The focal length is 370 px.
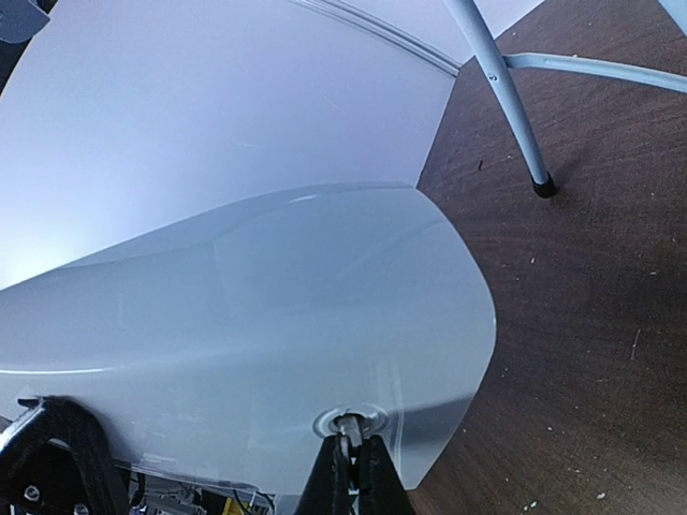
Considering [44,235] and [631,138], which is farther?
[44,235]

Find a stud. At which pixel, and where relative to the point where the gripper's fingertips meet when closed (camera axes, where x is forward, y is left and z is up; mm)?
(348, 421), offset (-7, 2, 13)

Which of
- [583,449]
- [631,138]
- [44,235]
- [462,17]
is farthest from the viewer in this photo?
[44,235]

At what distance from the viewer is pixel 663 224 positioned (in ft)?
0.543

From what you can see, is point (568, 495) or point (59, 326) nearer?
point (59, 326)

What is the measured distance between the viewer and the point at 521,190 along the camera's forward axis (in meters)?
0.334

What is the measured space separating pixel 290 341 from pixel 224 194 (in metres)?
0.603

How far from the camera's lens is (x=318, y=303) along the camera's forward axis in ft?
0.269

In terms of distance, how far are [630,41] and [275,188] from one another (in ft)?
1.910

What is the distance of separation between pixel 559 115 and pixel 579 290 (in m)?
0.192

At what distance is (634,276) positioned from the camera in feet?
0.583

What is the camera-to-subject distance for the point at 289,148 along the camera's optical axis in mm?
651

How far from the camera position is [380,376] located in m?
0.082

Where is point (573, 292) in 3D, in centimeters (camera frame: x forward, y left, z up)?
(22.5, -16.0, -2.7)

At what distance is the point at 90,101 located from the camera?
1.813ft

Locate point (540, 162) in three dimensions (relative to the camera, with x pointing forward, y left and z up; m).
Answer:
(0.244, -0.145, 0.070)

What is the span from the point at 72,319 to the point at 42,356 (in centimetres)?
1.5

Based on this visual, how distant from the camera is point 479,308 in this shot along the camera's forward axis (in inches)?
3.32
